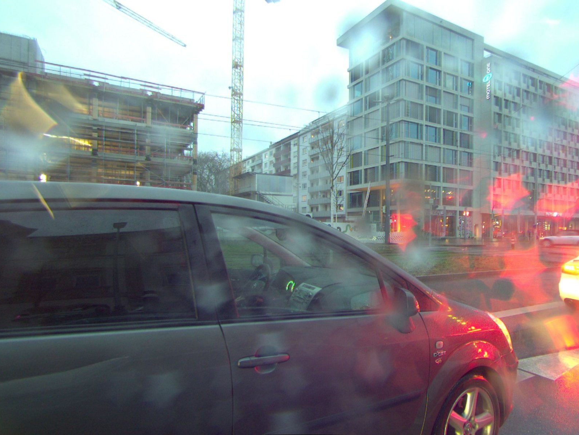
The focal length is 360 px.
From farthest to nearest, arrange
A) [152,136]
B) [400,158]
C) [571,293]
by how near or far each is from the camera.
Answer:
[400,158] → [152,136] → [571,293]

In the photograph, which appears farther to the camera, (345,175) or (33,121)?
(345,175)

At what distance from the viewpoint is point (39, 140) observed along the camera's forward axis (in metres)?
37.2

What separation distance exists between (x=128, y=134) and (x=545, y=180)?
75960 millimetres

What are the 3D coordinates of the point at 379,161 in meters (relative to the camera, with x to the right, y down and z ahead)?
(14.98, -8.88, 58.45)

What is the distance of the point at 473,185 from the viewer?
206ft

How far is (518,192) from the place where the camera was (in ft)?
215

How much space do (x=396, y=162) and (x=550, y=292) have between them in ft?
171

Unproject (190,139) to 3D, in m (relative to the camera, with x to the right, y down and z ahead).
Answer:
(-12.06, -9.16, 44.13)

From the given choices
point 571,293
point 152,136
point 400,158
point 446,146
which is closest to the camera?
point 571,293

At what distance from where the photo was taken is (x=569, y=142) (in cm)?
7509

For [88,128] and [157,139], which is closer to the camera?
[88,128]

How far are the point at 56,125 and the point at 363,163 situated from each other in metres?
44.5

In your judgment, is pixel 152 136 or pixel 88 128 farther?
pixel 152 136

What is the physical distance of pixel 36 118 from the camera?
39.5 m

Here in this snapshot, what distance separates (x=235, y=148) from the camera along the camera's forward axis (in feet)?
221

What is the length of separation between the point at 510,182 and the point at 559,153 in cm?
1884

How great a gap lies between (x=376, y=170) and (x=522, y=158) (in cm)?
3101

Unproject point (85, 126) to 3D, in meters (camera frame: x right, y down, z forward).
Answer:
(-23.06, -9.89, 41.47)

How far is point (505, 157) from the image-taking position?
63958 millimetres

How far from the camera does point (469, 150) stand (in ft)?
205

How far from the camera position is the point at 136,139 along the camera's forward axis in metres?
40.3

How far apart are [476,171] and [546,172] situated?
2033cm
